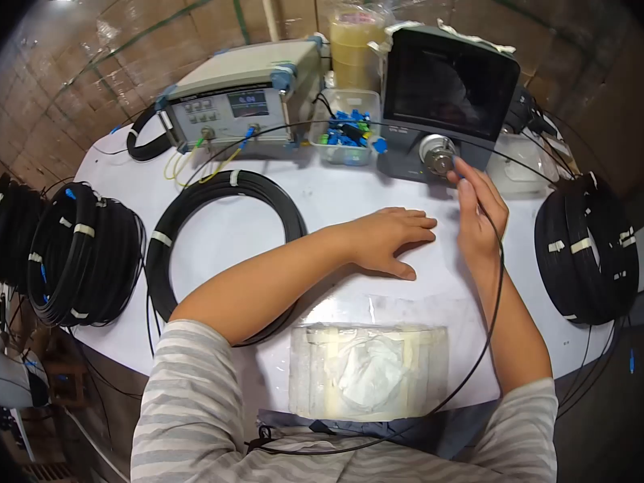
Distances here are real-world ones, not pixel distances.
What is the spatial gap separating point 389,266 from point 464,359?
198mm

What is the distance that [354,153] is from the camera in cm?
43.2

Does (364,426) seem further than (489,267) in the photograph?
Yes

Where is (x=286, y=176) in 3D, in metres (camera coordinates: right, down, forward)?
(-0.067, -0.125, 0.462)

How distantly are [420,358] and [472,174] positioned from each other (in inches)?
9.96

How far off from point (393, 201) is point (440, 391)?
1.066 feet

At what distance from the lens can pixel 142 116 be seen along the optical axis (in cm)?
57.3

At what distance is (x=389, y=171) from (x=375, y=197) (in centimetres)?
5.9

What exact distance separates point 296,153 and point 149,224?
368 mm

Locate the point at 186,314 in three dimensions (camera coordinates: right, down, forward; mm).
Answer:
(-168, 89, 265)

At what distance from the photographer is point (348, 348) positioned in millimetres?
307

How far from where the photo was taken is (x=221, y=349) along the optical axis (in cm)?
25.1

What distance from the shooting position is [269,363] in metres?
0.340

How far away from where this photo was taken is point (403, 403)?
0.274 m

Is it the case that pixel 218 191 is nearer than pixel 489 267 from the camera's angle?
No

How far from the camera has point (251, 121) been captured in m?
0.394

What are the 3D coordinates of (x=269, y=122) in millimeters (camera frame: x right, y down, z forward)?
(-93, -208, 394)

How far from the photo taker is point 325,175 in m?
0.457

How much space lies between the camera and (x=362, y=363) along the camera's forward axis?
0.295 metres

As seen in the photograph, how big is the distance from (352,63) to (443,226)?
357mm
